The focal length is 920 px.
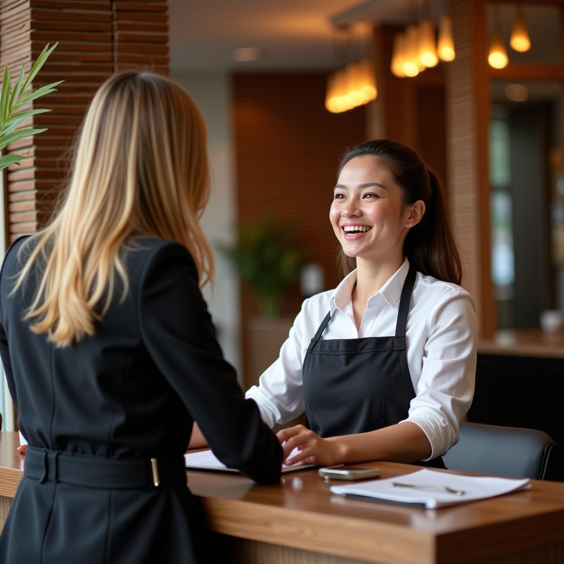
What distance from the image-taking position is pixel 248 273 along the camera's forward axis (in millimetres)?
10578

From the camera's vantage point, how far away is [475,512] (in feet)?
5.15

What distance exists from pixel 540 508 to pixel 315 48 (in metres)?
8.68

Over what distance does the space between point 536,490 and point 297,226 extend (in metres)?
9.34

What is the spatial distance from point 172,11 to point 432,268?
6.06 metres

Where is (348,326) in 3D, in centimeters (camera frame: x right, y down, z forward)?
(18, 12, 253)

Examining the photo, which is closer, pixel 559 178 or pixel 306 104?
pixel 559 178

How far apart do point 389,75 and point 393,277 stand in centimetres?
627

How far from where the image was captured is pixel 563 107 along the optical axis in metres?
7.41

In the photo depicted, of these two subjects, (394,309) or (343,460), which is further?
(394,309)

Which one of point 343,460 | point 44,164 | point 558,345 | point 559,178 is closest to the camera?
point 343,460

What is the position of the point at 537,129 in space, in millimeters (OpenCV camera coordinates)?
(3549, -2120, 12773)

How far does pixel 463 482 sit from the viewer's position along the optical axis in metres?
1.77

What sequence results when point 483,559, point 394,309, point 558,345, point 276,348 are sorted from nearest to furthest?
point 483,559 → point 394,309 → point 558,345 → point 276,348

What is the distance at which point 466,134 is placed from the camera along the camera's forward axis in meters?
6.66

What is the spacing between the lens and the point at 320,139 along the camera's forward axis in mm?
11281

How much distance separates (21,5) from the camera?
3.40 meters

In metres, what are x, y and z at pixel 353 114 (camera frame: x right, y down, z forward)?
(0.88, -2.06, 11.34)

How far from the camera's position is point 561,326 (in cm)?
668

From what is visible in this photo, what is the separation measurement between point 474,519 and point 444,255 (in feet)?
3.99

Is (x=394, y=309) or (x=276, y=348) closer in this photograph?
(x=394, y=309)

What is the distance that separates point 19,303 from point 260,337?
28.7ft

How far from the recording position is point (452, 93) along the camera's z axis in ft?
22.4
